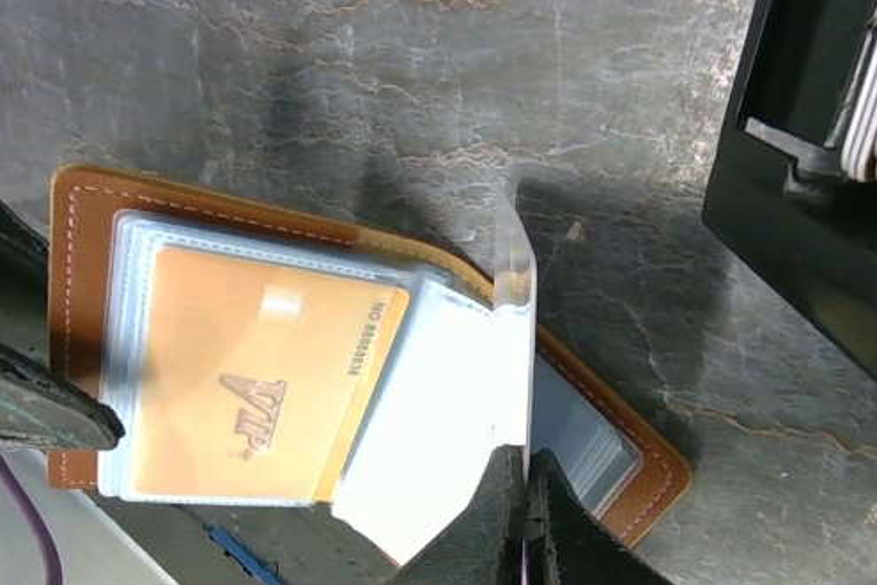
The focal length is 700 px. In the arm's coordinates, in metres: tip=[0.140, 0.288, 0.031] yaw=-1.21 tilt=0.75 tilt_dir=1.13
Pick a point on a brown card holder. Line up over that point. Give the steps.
Brown card holder: at (87, 194)
Where the gripper would land: (578, 426)
Error right in the picture ≈ -0.075 m
Error up in the picture ≈ 0.057 m
Picture right, in the arm's axes = (cos(yaw), sin(yaw)) = (cos(-1.21), sin(-1.21)) = (0.353, -0.936)
Picture up, in the arm's axes = (-sin(yaw), cos(yaw)) = (0.936, 0.353)
Move = error right * picture right + error up * picture up = -0.075 * (0.353, -0.936) + 0.057 * (0.936, 0.353) = (0.027, 0.090) m
New position = tip + move = (0.140, 0.288) + (0.027, 0.090) = (0.167, 0.378) m
Length of the move = sqrt(0.027^2 + 0.090^2) = 0.094 m
Lined up to begin with (within 0.02 m)? 0.094 >= 0.02, so no
